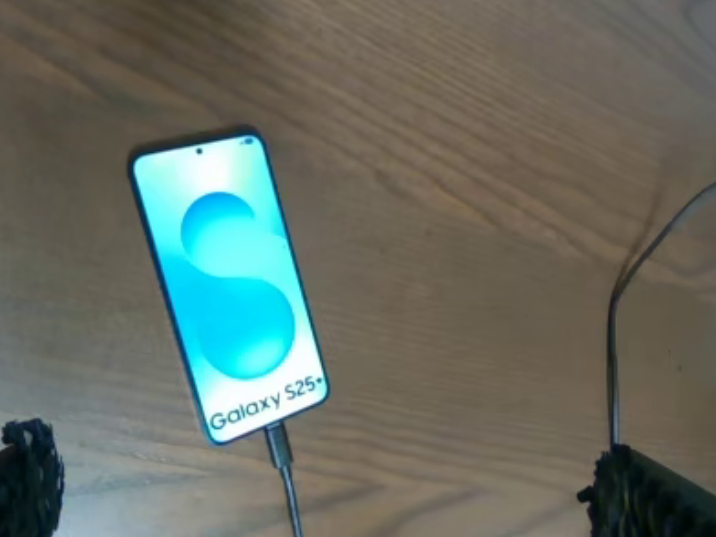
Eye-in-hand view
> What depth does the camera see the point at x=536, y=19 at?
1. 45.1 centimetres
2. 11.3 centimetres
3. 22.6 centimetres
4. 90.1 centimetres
1
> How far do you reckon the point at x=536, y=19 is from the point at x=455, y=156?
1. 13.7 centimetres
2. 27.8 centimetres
1
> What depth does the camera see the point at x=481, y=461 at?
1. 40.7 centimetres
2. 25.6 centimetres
1
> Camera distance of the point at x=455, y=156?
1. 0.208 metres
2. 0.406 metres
2
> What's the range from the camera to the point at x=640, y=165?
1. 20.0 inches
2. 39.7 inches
1
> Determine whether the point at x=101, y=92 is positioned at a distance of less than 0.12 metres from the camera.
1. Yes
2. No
2
